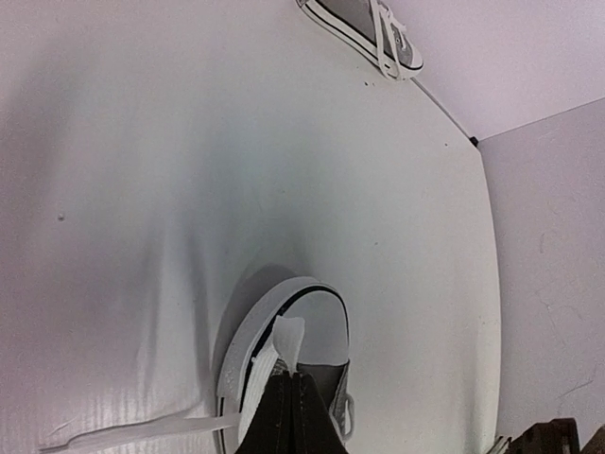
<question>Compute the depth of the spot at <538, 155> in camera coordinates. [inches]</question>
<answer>24.6 inches.</answer>
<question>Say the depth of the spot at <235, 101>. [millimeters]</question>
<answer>246 millimeters, roughly.</answer>
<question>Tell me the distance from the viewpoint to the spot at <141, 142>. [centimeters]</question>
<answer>The depth is 18.8 centimeters.</answer>
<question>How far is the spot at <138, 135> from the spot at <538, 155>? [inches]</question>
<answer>Roughly 32.8 inches in a straight line.</answer>
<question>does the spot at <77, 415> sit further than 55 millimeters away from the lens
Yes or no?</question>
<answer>Yes.</answer>
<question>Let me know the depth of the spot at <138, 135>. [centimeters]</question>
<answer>It's 18.8 centimeters away.</answer>
